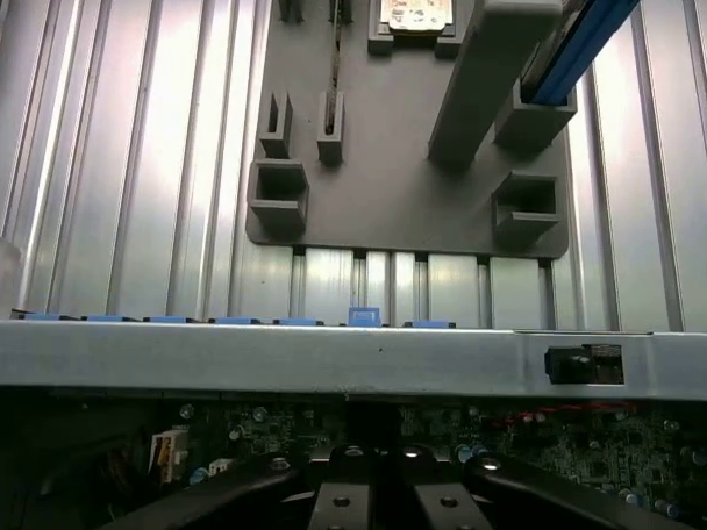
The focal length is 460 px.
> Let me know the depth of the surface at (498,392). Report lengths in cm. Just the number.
11.7
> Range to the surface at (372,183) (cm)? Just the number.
31.6
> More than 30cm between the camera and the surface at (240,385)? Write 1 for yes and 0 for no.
0
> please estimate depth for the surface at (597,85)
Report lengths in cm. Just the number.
33.6
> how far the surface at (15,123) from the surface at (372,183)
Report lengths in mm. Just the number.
271
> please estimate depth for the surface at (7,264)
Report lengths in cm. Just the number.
16.7
